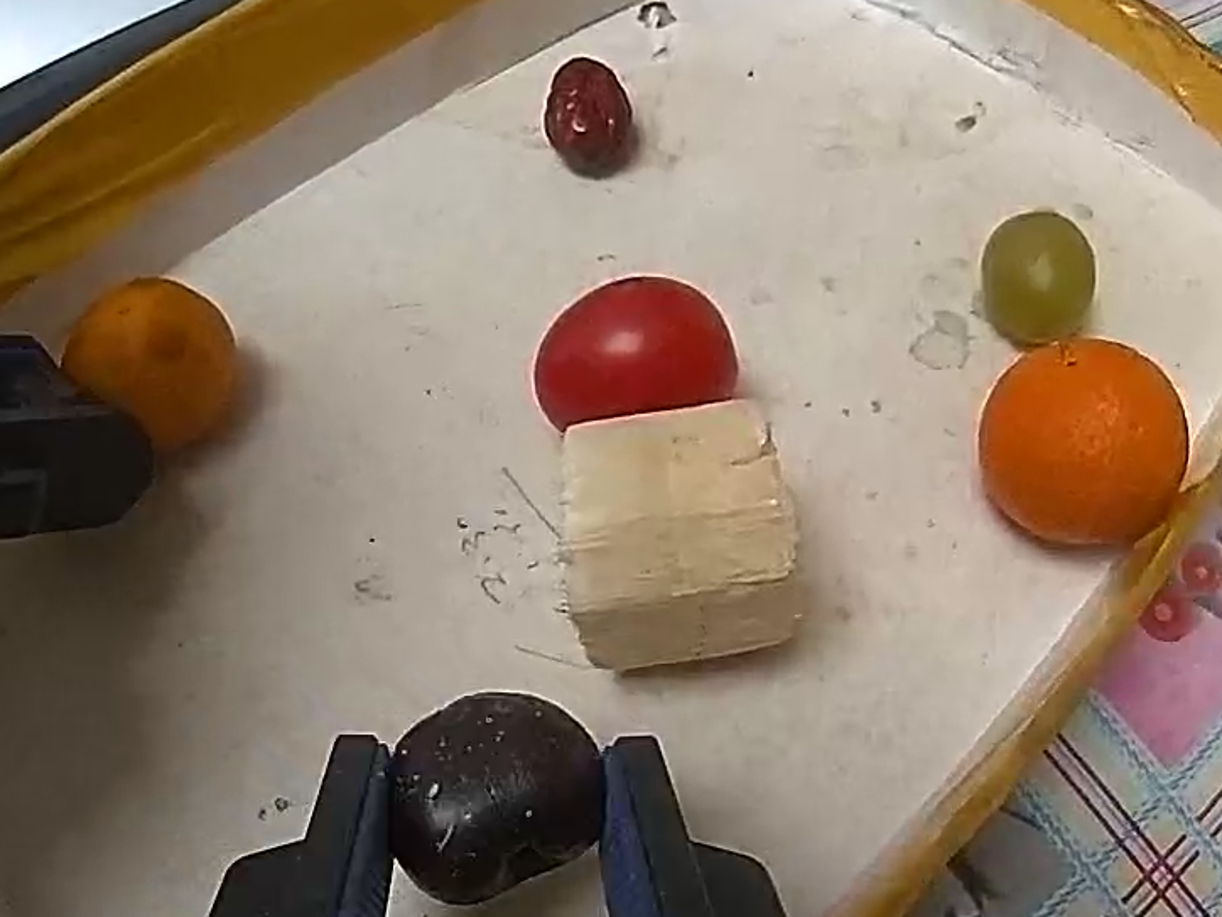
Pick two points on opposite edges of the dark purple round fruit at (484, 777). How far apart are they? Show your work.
True span ≈ 2.3 cm
Edges: (449, 705), (533, 878)
Apparent span = sqrt((533 - 449)^2 + (878 - 705)^2) = 192 px
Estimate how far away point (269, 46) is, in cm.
19.8
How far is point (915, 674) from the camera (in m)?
0.147
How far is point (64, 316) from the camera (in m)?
0.199
